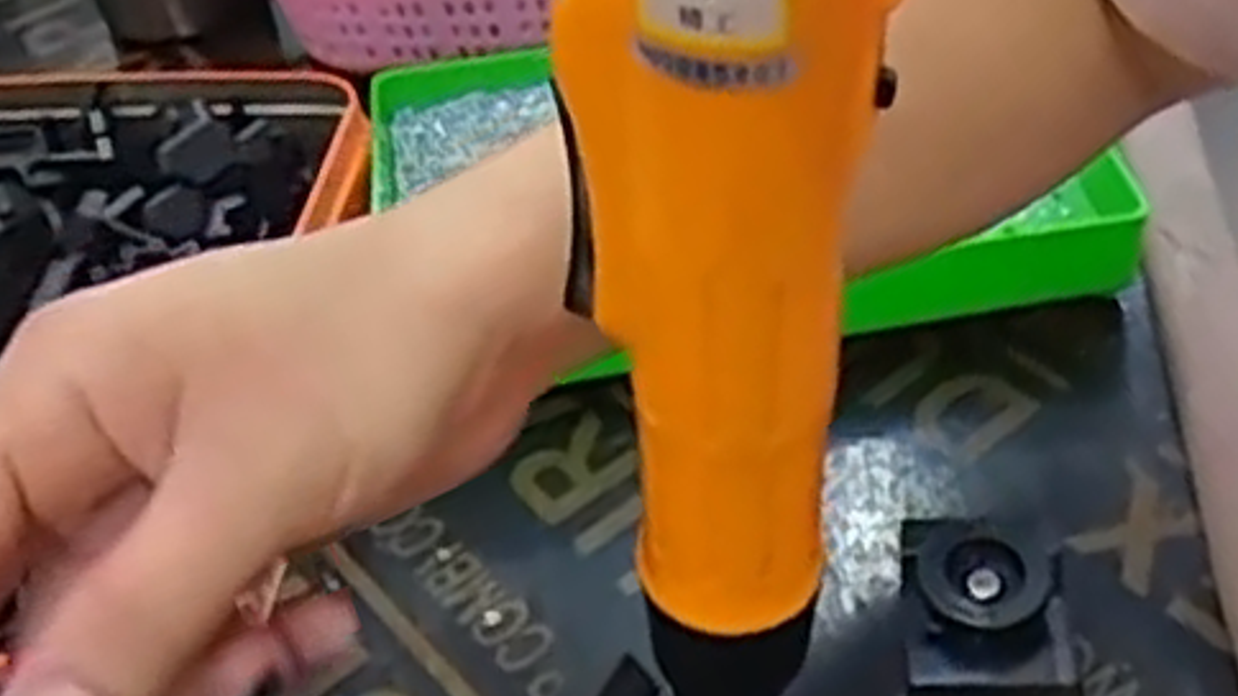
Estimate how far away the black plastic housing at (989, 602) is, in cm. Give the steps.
Endpoints: (904, 602), (1062, 602)
Real span ≈ 4.0 cm
Span in the image = 1062 - 904 = 158 px
Focal length ≈ 1570 px
Distance = focal length · real span / span in the image = 1570 · 4.0 / 158 = 39.7 cm
